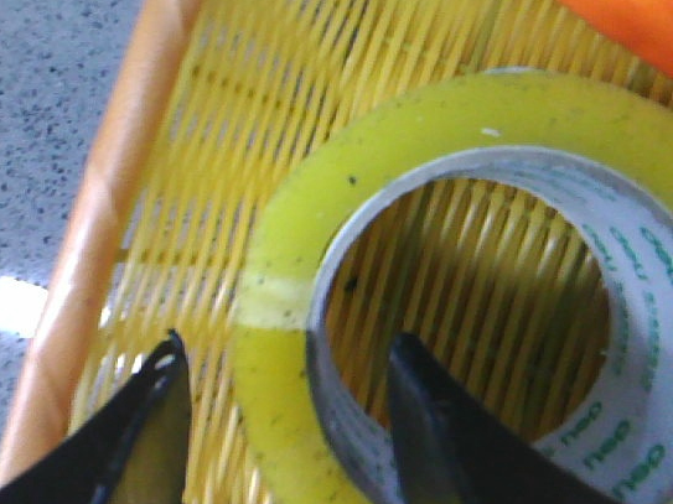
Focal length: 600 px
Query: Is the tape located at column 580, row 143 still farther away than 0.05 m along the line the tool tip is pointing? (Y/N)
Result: N
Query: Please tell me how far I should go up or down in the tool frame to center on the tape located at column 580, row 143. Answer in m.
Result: up 0.042
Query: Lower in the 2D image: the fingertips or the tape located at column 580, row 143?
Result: the fingertips
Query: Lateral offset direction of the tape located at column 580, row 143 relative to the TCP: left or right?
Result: right
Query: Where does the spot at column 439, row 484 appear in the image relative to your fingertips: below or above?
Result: below
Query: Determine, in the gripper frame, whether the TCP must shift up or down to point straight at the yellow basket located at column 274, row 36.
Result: up
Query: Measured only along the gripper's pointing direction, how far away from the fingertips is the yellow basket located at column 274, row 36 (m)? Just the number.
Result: 0.069
